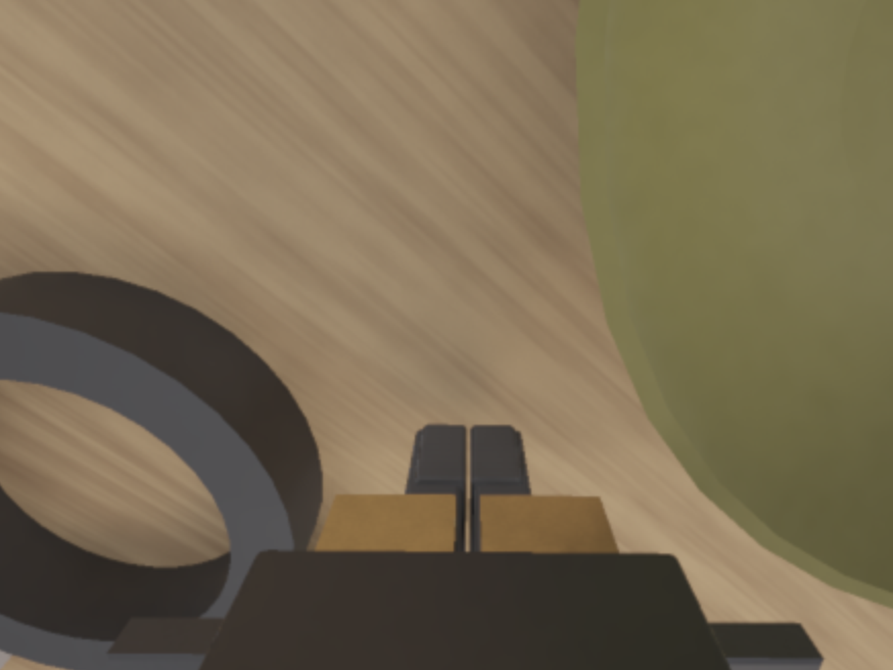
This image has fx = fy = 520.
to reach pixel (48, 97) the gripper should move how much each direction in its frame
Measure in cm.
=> Left 8.1 centimetres, then up 7.3 centimetres, then forward 1.6 centimetres.
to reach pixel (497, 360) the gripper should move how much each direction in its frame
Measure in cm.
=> Right 0.7 centimetres, then up 1.7 centimetres, then forward 1.7 centimetres.
